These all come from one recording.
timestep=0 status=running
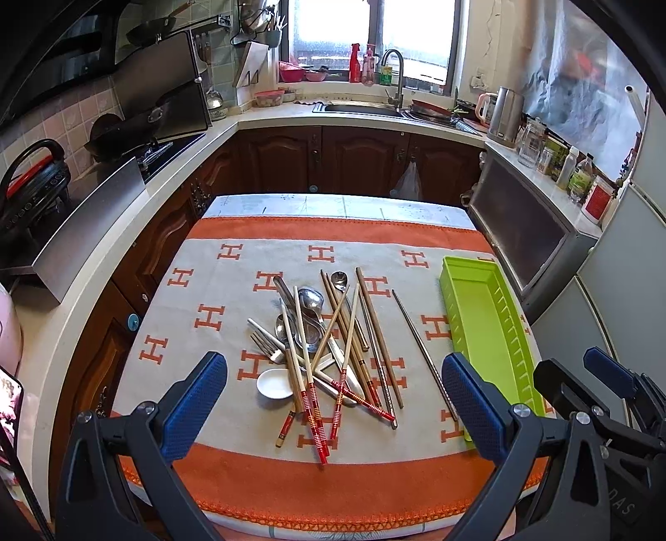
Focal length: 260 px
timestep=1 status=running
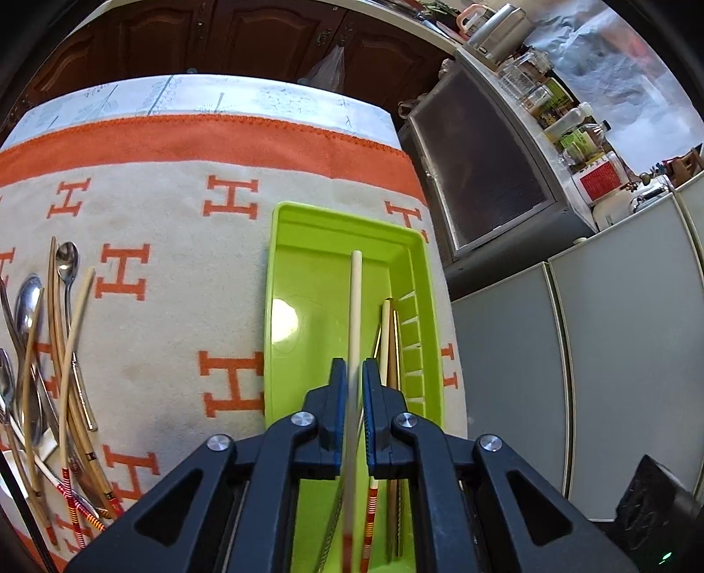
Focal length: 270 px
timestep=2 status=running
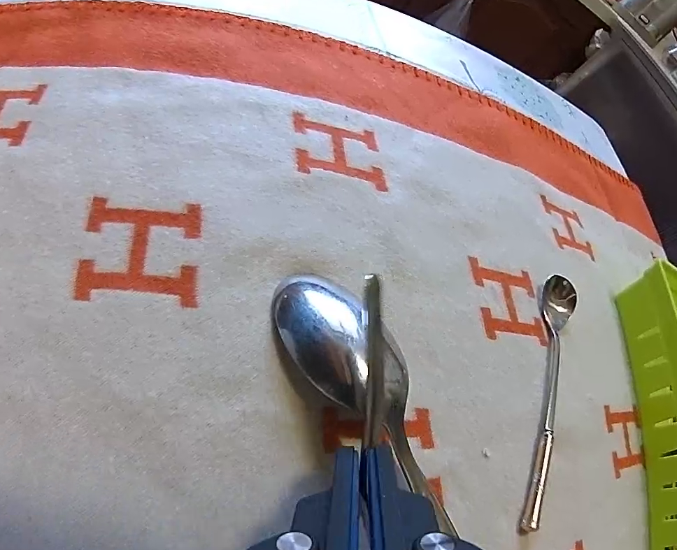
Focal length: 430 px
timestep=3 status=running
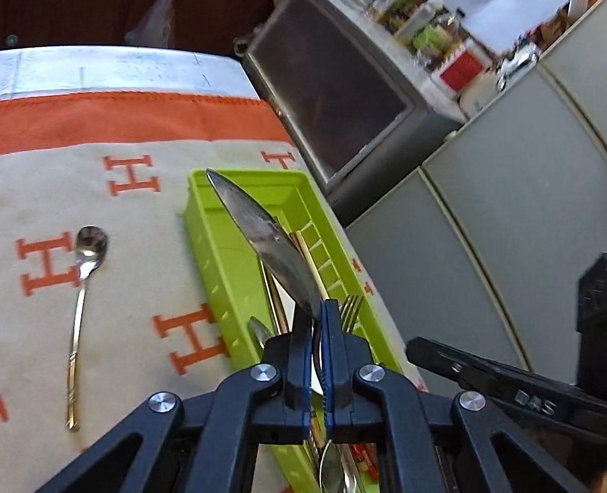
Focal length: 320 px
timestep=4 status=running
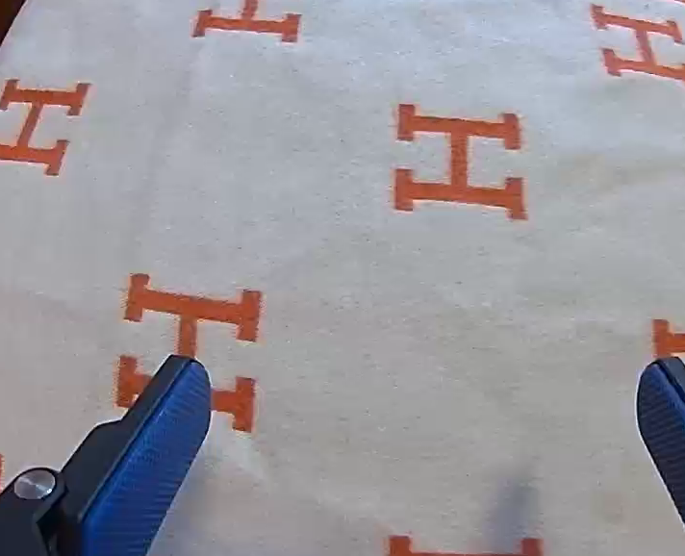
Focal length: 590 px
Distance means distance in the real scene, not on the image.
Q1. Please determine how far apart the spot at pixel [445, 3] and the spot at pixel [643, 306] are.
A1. 6 inches

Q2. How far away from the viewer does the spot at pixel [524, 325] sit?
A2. 7 inches

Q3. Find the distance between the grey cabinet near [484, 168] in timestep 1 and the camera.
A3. 21 inches

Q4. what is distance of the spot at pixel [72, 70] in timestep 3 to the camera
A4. 10 inches

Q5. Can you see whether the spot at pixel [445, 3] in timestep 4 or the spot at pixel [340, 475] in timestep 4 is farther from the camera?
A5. the spot at pixel [445, 3] in timestep 4

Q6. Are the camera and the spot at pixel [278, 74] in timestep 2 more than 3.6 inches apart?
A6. yes

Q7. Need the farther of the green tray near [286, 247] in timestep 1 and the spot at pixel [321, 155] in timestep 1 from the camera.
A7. the spot at pixel [321, 155] in timestep 1

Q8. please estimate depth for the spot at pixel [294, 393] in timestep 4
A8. 7 inches

